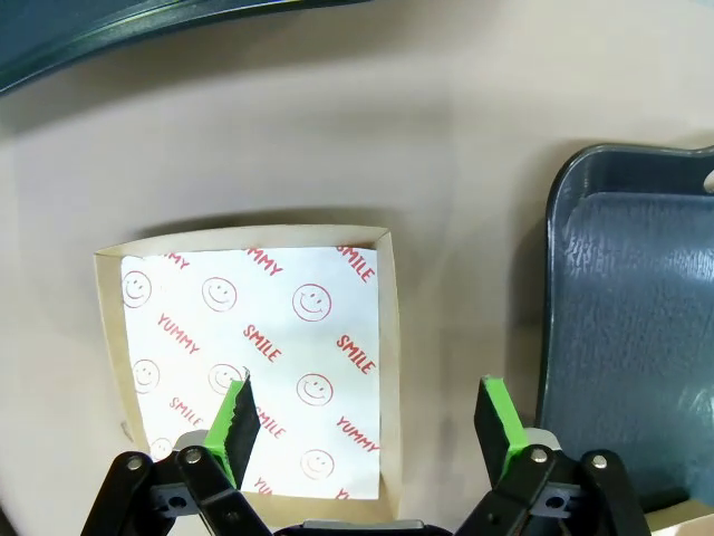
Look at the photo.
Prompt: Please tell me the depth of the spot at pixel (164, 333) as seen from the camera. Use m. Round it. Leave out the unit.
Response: 0.18

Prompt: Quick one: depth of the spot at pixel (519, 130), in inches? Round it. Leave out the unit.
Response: 6

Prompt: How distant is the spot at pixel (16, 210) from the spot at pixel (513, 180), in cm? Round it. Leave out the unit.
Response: 29

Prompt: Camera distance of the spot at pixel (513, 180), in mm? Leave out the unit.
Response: 165

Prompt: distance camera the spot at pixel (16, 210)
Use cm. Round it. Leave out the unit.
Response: 19

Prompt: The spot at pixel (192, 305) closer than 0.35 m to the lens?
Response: Yes.

